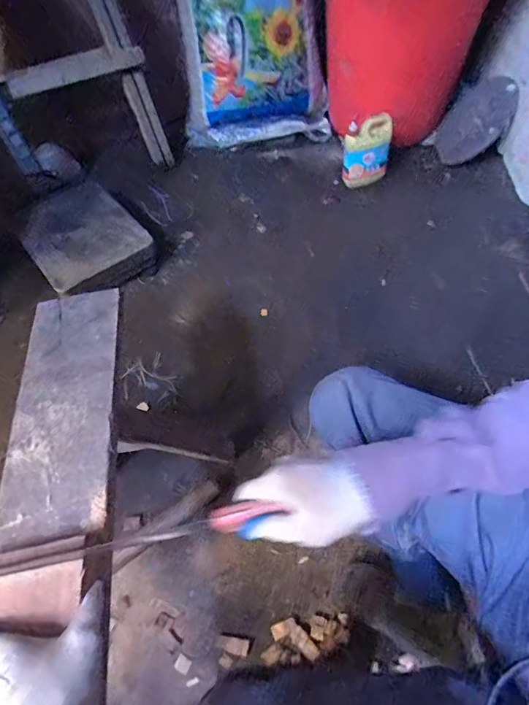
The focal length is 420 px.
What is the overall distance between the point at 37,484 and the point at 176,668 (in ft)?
1.676

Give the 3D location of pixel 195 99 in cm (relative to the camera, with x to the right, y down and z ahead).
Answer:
(-25.8, -94.8, 155.7)

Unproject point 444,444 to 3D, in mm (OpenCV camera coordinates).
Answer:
(155, 80, 358)

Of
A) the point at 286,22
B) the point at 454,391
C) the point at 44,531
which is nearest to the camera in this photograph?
the point at 44,531

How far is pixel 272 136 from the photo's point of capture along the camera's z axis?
1.629 m

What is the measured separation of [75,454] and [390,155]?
1.249m

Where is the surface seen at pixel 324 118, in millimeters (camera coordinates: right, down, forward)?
(239, -940, 1669)

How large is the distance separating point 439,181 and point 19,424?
1413mm

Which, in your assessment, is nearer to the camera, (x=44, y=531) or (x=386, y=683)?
(x=44, y=531)

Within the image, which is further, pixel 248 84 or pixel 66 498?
pixel 248 84

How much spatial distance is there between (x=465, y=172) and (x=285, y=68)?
0.746 meters

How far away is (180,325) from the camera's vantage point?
1211 millimetres

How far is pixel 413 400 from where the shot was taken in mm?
546

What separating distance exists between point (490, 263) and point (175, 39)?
4.283 feet

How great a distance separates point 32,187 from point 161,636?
1351mm

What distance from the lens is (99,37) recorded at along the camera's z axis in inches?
52.88

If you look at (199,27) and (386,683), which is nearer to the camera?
(386,683)

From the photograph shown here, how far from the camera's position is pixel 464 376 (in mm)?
1078

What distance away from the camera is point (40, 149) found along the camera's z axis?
1.348 metres

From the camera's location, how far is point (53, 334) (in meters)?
0.614

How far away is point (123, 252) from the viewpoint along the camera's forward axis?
122.1cm

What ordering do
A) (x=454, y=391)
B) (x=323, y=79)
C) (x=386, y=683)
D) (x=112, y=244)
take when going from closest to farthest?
(x=386, y=683) < (x=454, y=391) < (x=112, y=244) < (x=323, y=79)

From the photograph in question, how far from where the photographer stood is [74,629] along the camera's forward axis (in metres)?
0.366
